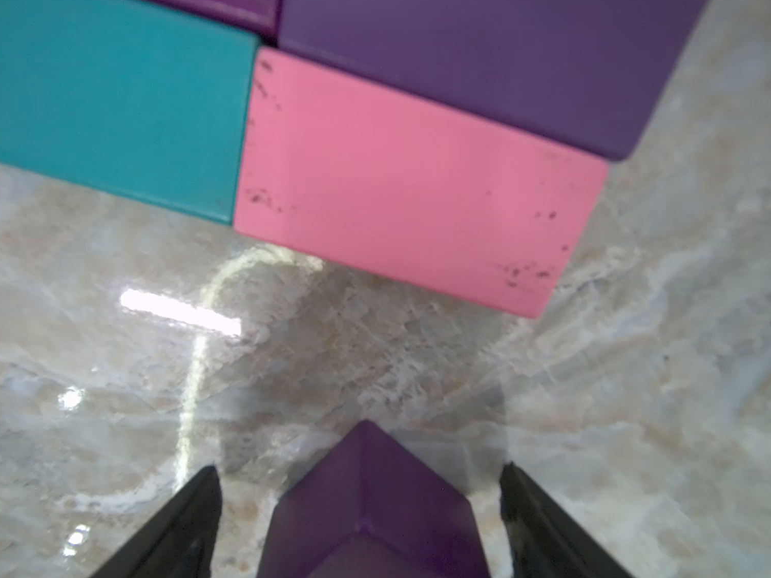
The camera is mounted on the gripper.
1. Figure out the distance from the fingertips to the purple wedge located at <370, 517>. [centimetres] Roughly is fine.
3
